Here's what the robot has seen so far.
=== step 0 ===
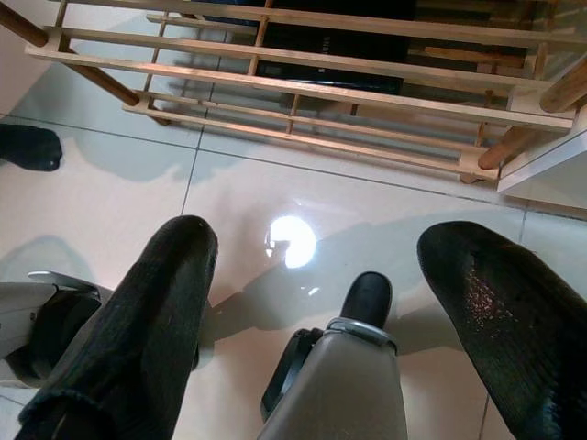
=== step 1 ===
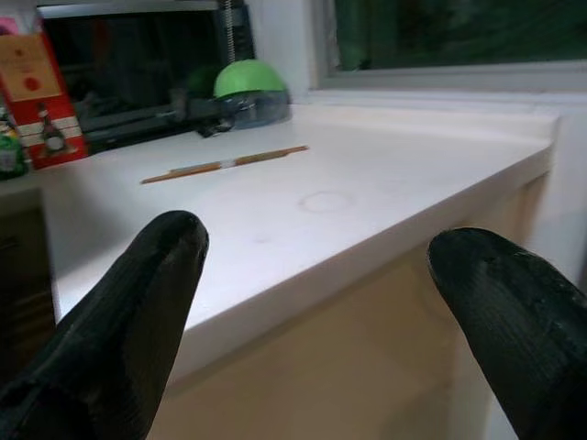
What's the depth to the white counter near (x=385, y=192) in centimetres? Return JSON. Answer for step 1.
{"value_cm": 37.2}
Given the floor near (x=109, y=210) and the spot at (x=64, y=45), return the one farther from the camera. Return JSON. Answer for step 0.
{"value": "floor near (x=109, y=210)"}
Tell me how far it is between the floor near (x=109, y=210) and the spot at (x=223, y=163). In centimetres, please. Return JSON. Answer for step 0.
{"value_cm": 28.2}
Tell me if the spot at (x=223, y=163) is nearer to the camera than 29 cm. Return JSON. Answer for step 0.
{"value": false}
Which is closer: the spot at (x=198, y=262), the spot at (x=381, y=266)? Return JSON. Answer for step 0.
{"value": "spot at (x=198, y=262)"}
